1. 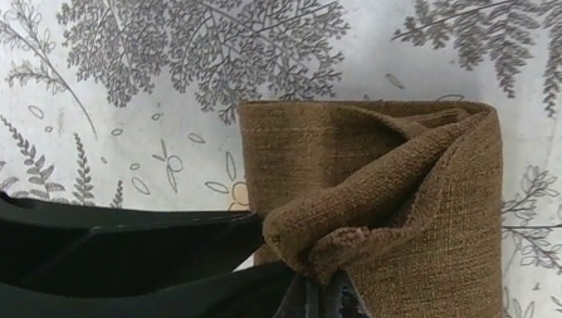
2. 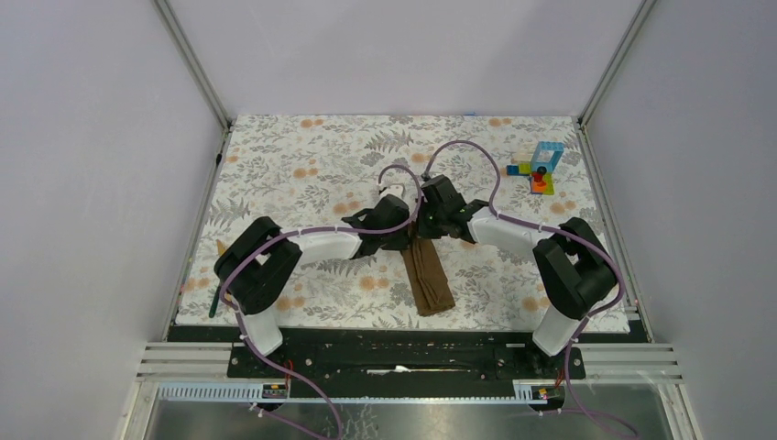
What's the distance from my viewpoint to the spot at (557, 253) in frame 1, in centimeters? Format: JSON {"result_cm": 16.1}
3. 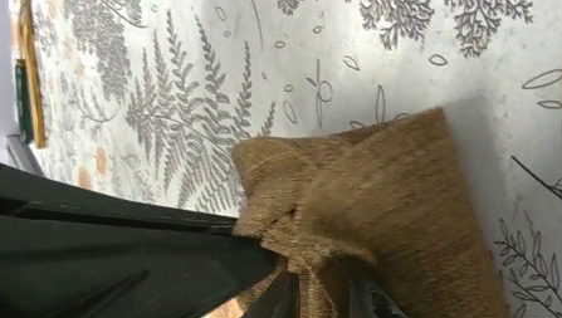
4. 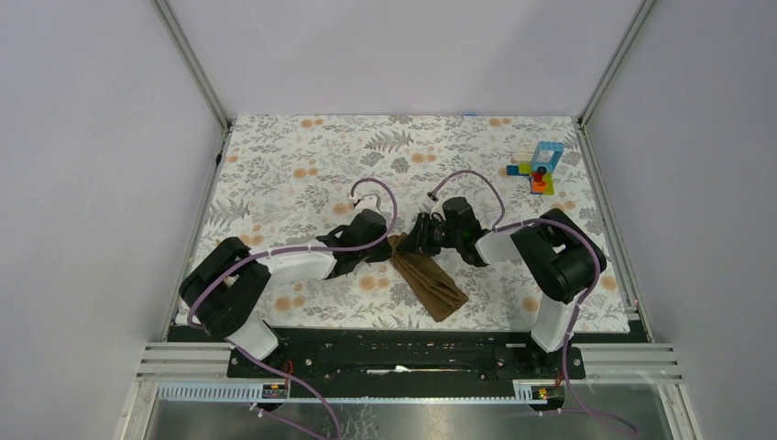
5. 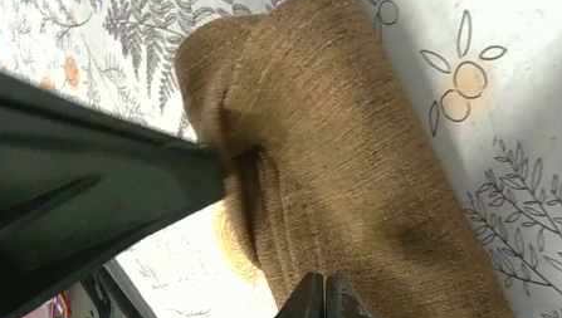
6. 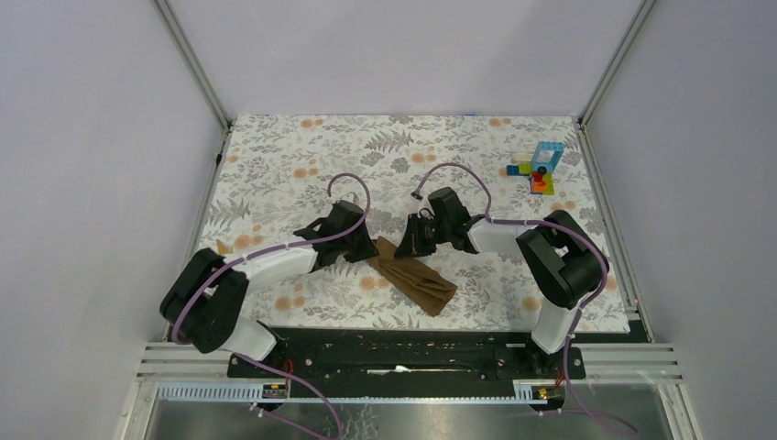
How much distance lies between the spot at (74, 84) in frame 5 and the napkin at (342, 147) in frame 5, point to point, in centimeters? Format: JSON {"result_cm": 24.8}
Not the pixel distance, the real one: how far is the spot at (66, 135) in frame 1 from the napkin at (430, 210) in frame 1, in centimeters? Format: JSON {"result_cm": 16.8}
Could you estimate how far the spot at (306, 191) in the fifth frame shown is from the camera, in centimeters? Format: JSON {"result_cm": 16.2}
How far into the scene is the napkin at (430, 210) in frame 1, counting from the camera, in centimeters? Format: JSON {"result_cm": 13.7}
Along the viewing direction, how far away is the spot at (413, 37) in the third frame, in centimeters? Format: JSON {"result_cm": 14.3}
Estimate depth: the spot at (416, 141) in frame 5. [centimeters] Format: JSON {"result_cm": 14.0}
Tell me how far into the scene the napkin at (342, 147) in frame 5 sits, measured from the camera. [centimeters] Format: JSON {"result_cm": 14.6}
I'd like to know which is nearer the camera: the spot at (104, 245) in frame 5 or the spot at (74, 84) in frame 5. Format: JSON {"result": "spot at (104, 245) in frame 5"}
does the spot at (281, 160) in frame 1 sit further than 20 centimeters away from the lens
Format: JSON {"result": false}
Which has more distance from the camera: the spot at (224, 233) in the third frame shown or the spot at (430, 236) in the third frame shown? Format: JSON {"result": "spot at (224, 233) in the third frame shown"}
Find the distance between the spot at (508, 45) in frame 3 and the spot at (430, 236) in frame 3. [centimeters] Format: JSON {"result_cm": 4.7}
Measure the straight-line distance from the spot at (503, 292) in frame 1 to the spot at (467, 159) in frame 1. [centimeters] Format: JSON {"result_cm": 5.7}
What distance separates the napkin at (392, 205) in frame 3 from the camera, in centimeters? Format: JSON {"result_cm": 12.7}
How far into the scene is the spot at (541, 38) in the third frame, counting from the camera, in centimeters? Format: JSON {"result_cm": 11.4}
